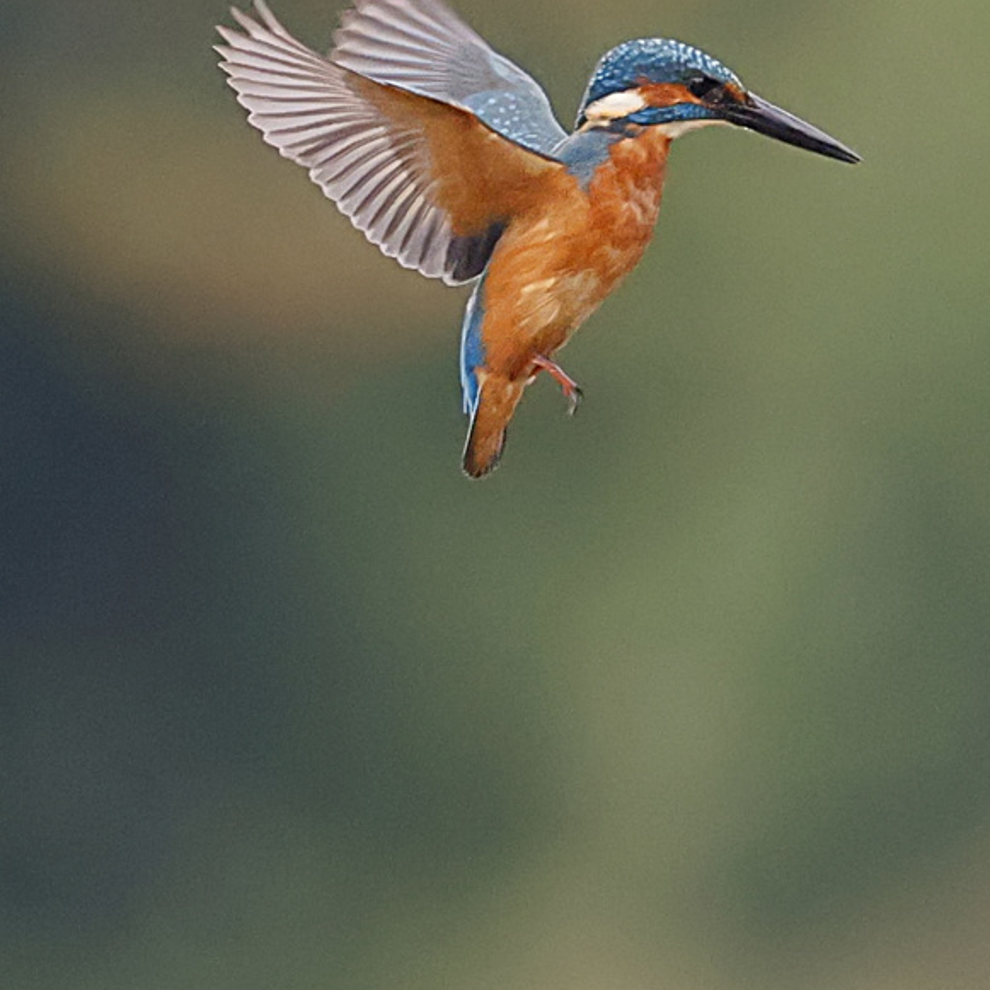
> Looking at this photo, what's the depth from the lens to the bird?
around 102.6 cm
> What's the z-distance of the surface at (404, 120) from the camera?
around 102.6 cm
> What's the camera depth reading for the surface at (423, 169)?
around 103.3 cm
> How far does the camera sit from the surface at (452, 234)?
around 104.0 cm
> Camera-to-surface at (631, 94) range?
around 99.7 cm
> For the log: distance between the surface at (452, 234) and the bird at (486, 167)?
around 2.5 cm
